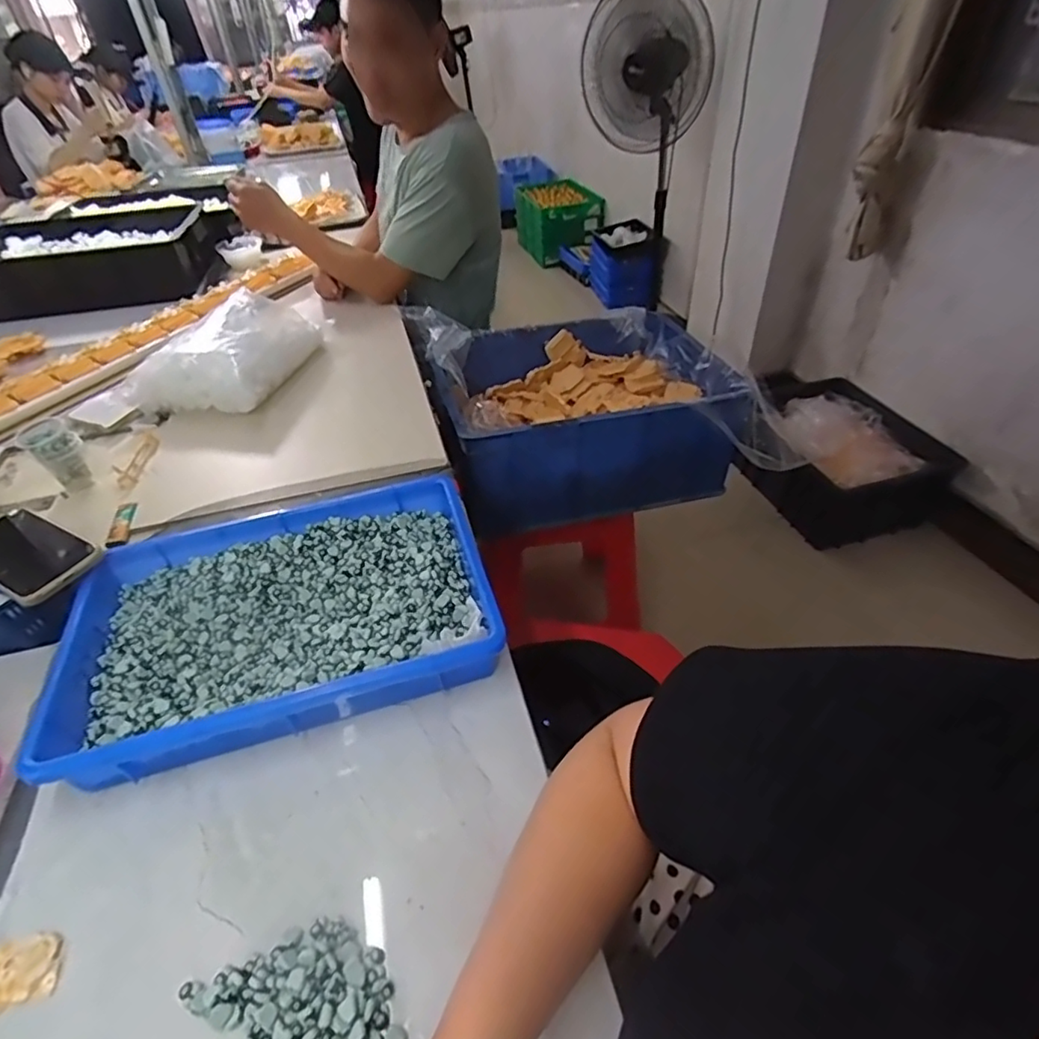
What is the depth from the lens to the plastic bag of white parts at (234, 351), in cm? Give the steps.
Opposite edges: (145, 414), (290, 306)
Actual size across the line of sight ≈ 30.5 cm
Apparent size = √((290 - 145)² + (414 - 306)²) = 181 px
Focal length ≈ 580 px
Distance from the camera = focal length × actual size / apparent size = 580 × 30.5 / 181 = 97.7 cm
